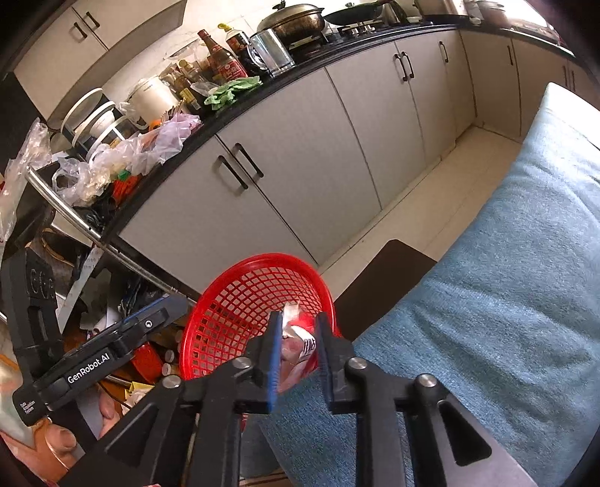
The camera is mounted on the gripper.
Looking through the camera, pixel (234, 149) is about 55.0cm away.
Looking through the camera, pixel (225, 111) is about 47.8cm away.
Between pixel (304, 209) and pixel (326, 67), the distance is 49.1cm.
